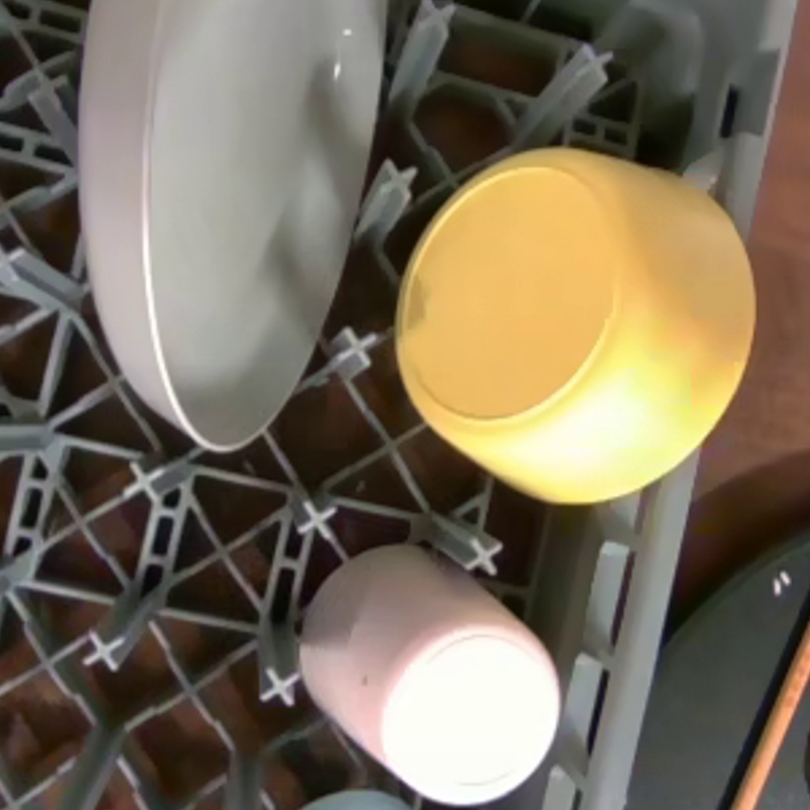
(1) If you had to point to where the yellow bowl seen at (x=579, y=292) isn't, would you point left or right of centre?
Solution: Left
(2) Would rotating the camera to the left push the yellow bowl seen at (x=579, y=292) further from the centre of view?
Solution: Yes
